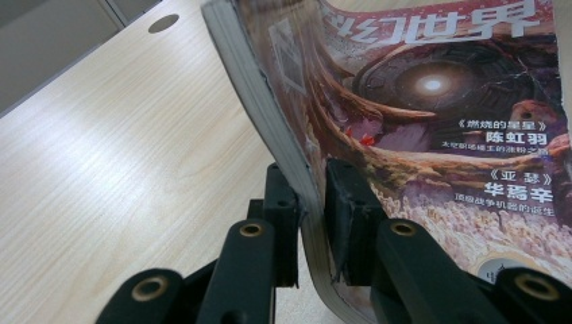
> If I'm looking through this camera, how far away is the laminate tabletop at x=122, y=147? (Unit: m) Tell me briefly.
0.263 m or so.
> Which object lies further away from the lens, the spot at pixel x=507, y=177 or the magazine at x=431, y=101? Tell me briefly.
The farther one is the magazine at x=431, y=101.
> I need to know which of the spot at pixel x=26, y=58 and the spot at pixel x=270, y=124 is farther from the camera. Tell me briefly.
The spot at pixel x=26, y=58, I'd say.
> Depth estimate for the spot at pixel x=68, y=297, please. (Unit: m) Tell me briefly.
0.182 m.
